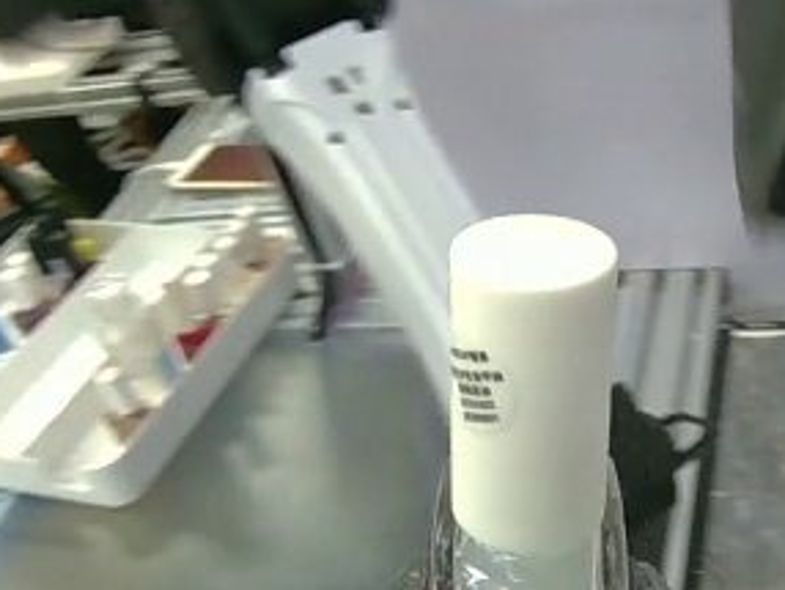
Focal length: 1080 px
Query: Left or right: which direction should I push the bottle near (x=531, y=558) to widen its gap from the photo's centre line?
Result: right
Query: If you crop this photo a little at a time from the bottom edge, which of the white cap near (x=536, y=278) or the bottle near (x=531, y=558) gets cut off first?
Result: the bottle
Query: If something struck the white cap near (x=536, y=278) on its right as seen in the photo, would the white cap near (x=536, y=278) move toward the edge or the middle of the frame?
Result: the middle
